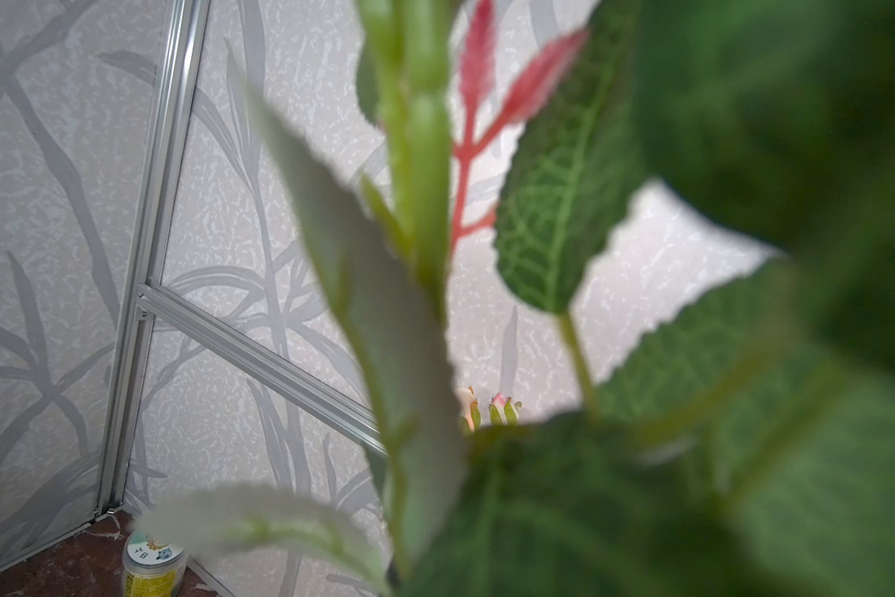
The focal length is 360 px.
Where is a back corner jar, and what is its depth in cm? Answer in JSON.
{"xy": [149, 574], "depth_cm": 51.4}
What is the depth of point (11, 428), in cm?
51.9
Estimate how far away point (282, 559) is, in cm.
57.2
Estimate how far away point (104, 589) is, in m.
0.54
